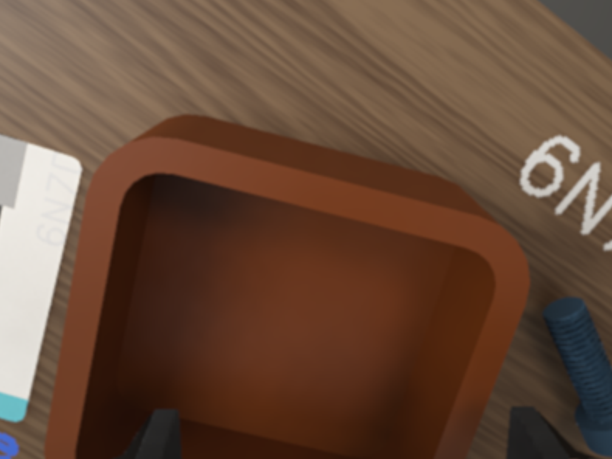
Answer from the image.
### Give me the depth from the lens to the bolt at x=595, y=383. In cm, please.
about 19.0cm

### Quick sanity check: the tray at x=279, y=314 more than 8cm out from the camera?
yes

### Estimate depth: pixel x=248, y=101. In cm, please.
about 18.2cm

